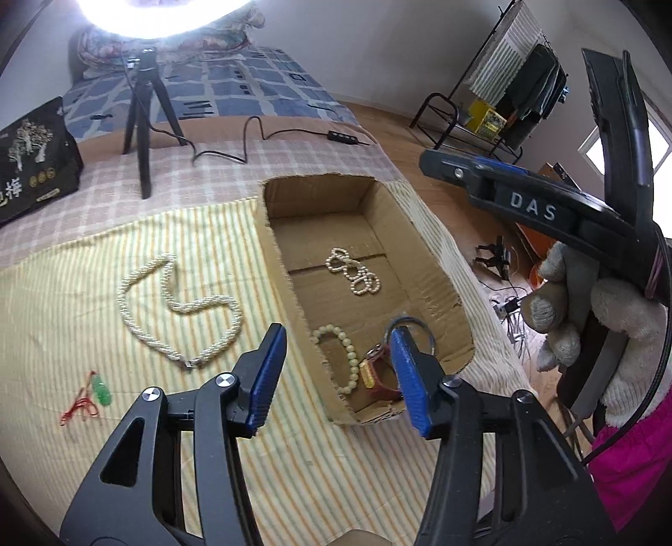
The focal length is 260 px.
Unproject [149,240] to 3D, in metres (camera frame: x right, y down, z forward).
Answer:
(-0.214, -0.028, 0.239)

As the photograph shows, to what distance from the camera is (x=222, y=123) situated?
410 millimetres

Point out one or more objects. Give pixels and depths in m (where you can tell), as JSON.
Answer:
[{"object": "striped cloth", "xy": [63, 294]}, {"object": "box", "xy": [437, 269], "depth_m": 0.292}]

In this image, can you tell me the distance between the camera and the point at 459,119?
62.40 inches

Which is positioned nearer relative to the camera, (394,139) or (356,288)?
(356,288)

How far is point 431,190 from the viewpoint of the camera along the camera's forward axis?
124.9 cm

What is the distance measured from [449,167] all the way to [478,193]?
4.6cm

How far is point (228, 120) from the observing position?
422 millimetres

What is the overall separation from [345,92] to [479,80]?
0.996 metres

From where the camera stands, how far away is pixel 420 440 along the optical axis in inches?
8.85

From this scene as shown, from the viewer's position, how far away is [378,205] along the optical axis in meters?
0.349

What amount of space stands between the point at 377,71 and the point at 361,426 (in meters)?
1.982

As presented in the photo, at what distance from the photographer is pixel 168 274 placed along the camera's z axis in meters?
0.222

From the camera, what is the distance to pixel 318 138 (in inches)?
19.09

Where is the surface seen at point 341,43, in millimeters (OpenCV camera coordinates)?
(28, -1386, 1179)

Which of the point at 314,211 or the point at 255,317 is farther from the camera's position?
the point at 314,211

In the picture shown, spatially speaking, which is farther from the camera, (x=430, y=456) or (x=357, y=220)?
(x=357, y=220)

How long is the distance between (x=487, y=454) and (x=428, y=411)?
32.6 centimetres
